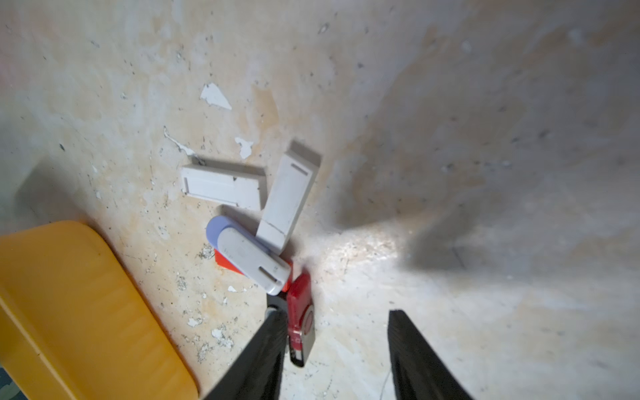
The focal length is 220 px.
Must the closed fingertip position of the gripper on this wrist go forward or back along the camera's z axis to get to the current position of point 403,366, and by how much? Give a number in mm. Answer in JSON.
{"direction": "back", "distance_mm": 17}

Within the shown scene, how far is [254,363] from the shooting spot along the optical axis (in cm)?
6.5

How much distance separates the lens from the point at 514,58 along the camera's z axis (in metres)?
0.07

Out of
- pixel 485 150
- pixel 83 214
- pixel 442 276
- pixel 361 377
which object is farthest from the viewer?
pixel 83 214

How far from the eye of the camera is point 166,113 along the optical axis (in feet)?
0.45

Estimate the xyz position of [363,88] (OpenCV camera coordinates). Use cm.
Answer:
(1.6, -4.2, 9.4)

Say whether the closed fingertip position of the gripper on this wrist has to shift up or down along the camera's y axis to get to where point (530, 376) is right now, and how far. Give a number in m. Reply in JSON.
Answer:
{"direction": "down", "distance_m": 0.029}

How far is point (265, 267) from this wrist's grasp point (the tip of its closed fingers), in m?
0.05

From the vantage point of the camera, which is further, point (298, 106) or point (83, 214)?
point (83, 214)

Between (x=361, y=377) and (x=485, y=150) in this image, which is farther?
(x=361, y=377)

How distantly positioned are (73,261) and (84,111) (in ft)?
0.37

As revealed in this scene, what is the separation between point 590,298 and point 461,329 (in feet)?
0.16

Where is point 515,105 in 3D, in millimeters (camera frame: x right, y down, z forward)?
(67, -30, 79)

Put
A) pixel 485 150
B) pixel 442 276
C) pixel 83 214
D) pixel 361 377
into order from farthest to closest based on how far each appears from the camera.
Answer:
pixel 83 214 → pixel 361 377 → pixel 442 276 → pixel 485 150

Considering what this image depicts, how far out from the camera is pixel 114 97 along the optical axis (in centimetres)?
14.9

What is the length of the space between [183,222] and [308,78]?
0.13 meters

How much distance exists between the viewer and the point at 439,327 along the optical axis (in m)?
0.12

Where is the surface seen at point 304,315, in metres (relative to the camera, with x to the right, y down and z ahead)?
(-0.012, 0.065, 0.131)

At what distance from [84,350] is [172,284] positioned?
0.219 feet

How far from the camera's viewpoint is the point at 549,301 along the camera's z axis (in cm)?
9.4

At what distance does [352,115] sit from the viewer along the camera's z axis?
99 mm

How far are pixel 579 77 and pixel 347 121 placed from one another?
0.254 ft

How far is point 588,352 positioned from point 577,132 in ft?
0.29

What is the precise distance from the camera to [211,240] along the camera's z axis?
13.7 centimetres

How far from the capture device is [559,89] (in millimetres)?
74

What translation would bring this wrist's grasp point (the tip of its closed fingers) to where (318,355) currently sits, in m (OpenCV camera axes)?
(-0.005, 0.051, 0.058)

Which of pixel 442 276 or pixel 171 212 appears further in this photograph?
pixel 171 212
